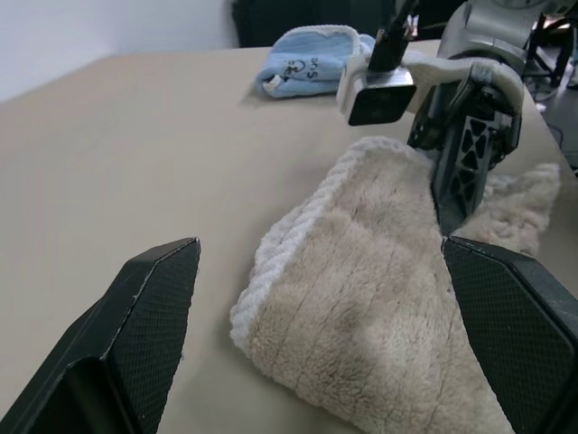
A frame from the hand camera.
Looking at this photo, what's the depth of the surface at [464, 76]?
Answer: 0.211 m.
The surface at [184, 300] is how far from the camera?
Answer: 0.090 m.
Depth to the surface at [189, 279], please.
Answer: 0.095 m.
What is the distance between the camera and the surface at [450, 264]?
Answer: 0.099 m.
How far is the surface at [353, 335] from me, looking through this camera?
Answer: 0.135 m.
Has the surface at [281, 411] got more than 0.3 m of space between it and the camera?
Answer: Nope.
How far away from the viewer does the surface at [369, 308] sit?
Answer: 0.141 m.
